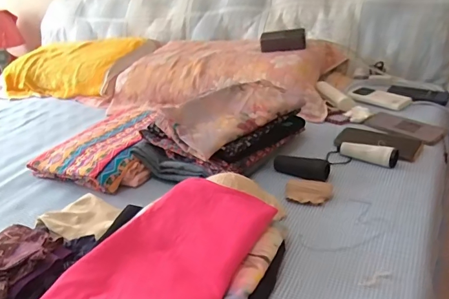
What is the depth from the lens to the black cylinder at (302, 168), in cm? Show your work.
Opposite edges: (273, 164), (330, 171)
Real size across the view ≈ 11.1 cm
Size in pixels = √((330 - 273)² + (171 - 164)²) = 57 px
Focal length ≈ 390 px
Distance = focal length × real size / size in pixels = 390 × 11.1 / 57 = 75.9 cm
